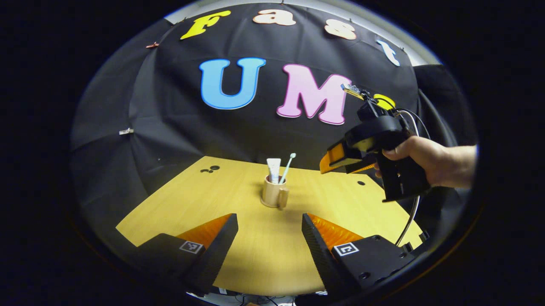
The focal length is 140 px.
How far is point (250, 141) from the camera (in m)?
0.709
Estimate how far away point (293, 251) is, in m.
0.260
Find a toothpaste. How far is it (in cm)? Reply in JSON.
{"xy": [273, 162], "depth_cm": 45.1}
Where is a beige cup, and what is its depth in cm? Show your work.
Position in the image: (275, 190)
Opposite edges: (262, 190), (287, 194)
Apparent span = sqrt((287 - 262)**2 + (194 - 190)**2) = 25 px
Actual span ~ 8.3 cm
Depth = focal length * actual span / apparent span = 140 * 8.3 / 25 = 46.5 cm
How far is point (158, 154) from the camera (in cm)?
59.5
